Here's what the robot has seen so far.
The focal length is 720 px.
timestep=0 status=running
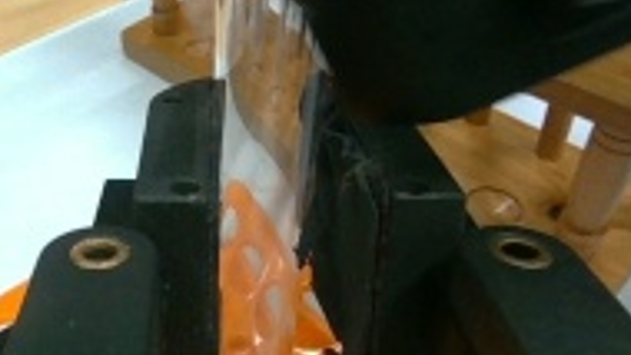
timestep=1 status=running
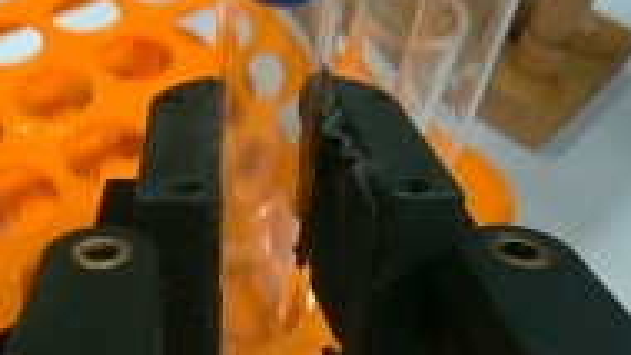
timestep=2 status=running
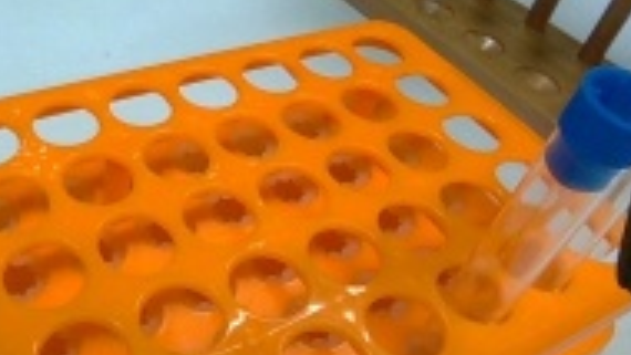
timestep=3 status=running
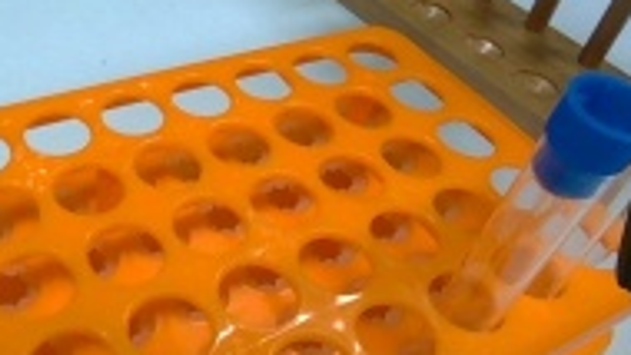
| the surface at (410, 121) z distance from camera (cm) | 22.4 |
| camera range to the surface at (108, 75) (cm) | 28.2 |
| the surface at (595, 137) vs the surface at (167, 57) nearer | surface at (595, 137) |
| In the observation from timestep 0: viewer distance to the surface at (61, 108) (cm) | 32.2 |
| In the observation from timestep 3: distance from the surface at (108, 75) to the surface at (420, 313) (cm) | 16.9 |
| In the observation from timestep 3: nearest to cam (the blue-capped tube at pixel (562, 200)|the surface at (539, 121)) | blue-capped tube at pixel (562, 200) |
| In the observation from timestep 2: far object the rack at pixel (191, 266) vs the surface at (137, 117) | surface at (137, 117) |
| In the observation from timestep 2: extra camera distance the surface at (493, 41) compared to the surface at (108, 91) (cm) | 14.1 |
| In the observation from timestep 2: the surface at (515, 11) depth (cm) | 36.3 |
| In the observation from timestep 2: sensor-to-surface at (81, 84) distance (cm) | 19.8 |
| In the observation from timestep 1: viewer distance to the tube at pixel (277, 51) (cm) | 6.7 |
